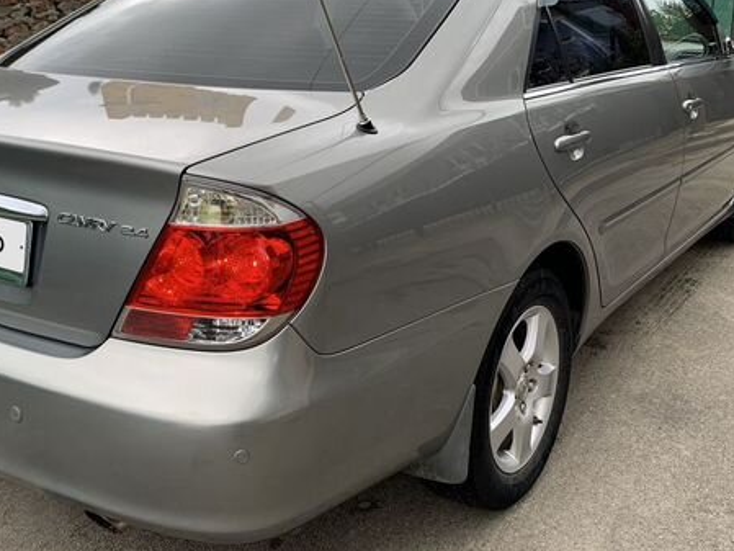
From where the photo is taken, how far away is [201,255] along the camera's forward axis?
1710 mm

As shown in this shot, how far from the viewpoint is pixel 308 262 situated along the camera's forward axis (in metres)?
1.74

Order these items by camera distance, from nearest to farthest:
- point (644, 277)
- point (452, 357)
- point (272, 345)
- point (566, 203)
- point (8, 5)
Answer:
1. point (272, 345)
2. point (452, 357)
3. point (566, 203)
4. point (644, 277)
5. point (8, 5)

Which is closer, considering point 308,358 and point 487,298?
point 308,358

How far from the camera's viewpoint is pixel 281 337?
1.73m

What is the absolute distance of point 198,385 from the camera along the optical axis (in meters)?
1.70

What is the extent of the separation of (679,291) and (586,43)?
1735 millimetres

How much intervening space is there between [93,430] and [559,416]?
1.54m

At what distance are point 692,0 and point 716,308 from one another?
1.34 metres

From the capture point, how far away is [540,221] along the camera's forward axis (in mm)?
2431

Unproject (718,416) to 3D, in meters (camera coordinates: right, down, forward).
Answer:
(1.17, 0.47, 3.14)

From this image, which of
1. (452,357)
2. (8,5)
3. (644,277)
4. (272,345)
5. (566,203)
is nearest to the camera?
(272,345)

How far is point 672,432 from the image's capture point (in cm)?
304

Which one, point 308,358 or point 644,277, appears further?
point 644,277

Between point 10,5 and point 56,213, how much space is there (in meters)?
4.30

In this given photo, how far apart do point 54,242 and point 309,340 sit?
0.56 meters

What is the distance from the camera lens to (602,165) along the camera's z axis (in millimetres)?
2799

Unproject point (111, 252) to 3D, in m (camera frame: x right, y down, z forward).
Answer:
(-0.50, -0.04, 1.77)

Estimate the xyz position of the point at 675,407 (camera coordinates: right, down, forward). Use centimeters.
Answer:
(105, 45, 320)

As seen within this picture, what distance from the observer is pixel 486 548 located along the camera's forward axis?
8.05ft

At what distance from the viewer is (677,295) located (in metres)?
4.23

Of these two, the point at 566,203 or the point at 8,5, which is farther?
the point at 8,5

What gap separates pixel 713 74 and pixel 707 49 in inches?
5.4
